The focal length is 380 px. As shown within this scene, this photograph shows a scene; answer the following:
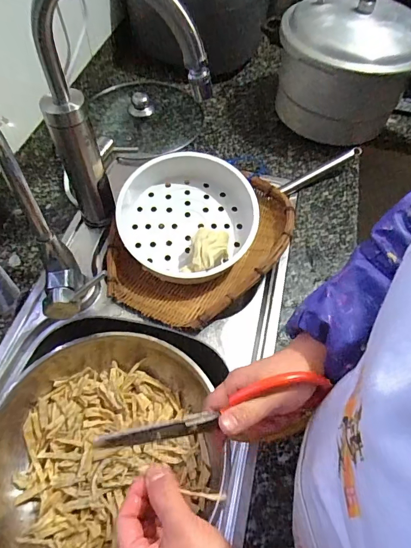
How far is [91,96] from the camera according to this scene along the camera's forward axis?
86.9cm

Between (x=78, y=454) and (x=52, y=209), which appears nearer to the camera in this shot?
(x=78, y=454)

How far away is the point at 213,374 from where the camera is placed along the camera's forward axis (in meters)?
0.53

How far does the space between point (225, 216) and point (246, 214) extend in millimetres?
38

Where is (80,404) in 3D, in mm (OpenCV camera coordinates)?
(-181, 188, 553)

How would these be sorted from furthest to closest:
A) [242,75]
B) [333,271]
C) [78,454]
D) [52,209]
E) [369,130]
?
[242,75] > [369,130] > [52,209] > [333,271] > [78,454]

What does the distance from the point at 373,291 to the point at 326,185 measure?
0.42m

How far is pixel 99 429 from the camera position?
53.6 cm

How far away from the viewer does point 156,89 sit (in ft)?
2.93

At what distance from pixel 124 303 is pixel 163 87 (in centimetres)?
57.9

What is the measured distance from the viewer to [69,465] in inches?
19.80

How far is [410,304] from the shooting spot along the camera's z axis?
0.664 ft

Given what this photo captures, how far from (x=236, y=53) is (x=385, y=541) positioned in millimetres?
1041

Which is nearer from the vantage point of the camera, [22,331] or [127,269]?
[22,331]

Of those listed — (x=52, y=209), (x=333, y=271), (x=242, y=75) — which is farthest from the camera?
(x=242, y=75)

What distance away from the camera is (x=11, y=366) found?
1.744ft

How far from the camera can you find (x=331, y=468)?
0.28m

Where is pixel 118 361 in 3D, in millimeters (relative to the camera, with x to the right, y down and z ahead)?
(-136, 137, 600)

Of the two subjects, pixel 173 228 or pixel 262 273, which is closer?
pixel 262 273

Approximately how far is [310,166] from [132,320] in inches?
18.01

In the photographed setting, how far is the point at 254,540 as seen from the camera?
406 millimetres

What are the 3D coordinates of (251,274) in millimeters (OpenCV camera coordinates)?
(69, 0, 568)

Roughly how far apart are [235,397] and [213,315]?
0.704 ft
